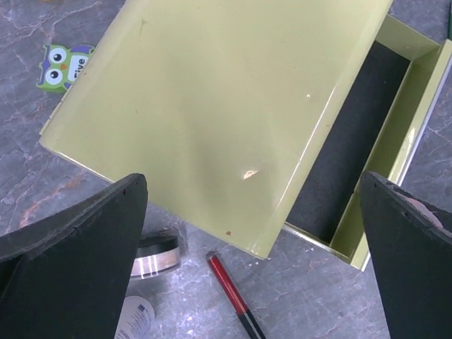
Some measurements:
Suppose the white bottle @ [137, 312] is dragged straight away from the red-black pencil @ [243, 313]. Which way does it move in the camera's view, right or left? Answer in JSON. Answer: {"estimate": "left"}
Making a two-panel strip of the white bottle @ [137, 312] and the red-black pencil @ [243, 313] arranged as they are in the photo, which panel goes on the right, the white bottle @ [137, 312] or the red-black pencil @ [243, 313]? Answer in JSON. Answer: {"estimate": "the red-black pencil"}
